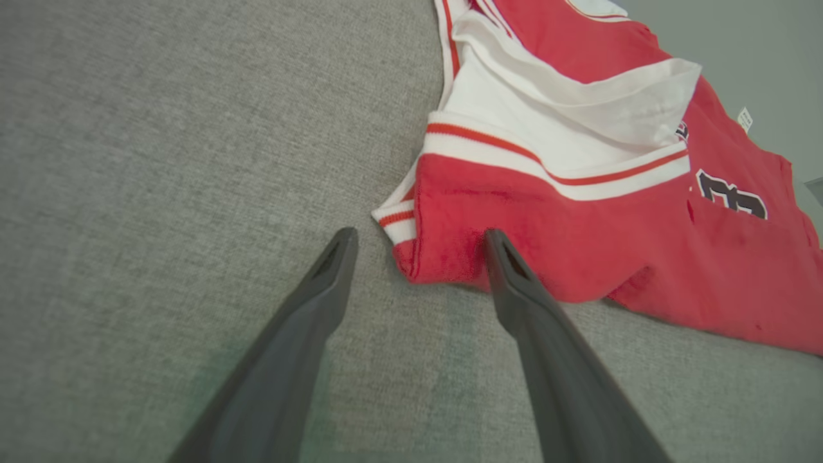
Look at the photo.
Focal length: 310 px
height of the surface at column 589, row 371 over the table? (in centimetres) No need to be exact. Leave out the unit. 6
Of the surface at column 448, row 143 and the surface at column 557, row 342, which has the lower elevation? surface at column 448, row 143
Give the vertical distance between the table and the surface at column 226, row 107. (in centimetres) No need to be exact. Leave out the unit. 0
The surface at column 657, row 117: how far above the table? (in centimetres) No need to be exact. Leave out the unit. 3
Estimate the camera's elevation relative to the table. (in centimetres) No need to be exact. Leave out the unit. 11
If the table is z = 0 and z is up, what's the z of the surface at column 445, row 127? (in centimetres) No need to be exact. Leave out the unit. 2
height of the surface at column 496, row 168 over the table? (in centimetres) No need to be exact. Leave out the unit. 2
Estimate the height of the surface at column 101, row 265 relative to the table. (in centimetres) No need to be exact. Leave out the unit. 0
